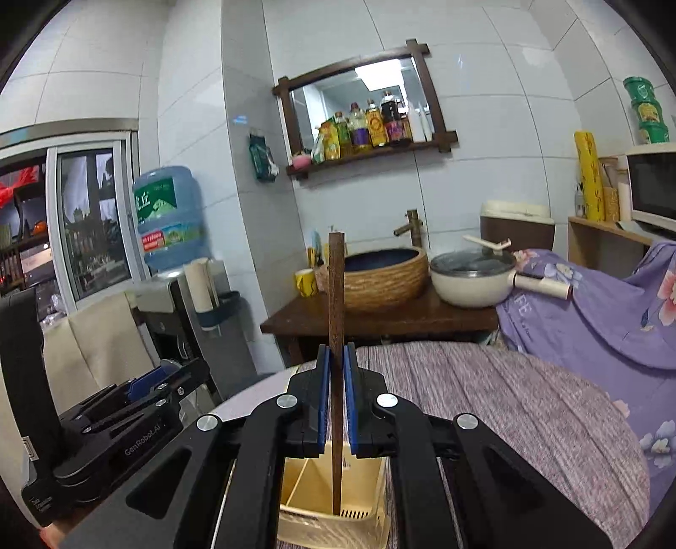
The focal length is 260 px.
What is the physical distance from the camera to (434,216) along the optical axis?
1.010 m

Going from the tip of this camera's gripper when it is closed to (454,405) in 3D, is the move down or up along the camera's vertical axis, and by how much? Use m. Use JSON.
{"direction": "down", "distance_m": 0.162}

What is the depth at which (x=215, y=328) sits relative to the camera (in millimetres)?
829

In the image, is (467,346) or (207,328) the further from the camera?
(207,328)

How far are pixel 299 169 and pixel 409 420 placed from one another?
1144 millimetres

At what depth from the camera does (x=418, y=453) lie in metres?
0.057

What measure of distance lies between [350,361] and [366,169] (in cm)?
108.7

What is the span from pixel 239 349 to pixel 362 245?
0.704 meters

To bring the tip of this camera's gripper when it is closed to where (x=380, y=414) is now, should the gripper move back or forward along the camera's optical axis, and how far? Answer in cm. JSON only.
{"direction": "back", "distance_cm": 5.3}

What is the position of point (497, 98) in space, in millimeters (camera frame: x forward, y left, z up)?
(730, -676, 791)

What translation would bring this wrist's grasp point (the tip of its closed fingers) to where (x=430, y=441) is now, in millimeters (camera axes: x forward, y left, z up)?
(-69, -25, -8)

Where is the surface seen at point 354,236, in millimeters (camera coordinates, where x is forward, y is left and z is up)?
(1160, -74, 219)

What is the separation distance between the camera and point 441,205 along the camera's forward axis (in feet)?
3.236

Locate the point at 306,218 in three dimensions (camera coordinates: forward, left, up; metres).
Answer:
(1.216, 0.152, 0.315)

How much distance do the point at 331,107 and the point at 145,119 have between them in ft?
3.079

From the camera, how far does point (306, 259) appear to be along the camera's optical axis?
49.37 inches

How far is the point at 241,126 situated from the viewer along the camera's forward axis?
0.839m

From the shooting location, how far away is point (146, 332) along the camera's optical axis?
0.869m

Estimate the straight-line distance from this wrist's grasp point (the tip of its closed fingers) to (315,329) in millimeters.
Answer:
704

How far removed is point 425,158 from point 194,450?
1.132 m

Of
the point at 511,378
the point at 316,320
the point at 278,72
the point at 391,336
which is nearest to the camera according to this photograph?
the point at 511,378

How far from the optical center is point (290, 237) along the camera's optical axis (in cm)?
114.4

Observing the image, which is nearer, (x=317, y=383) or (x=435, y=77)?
(x=317, y=383)

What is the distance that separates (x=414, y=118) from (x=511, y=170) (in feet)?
1.498

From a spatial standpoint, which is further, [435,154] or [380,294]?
[435,154]

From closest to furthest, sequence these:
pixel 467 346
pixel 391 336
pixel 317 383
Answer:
pixel 317 383, pixel 467 346, pixel 391 336

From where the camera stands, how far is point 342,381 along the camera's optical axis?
0.120 meters
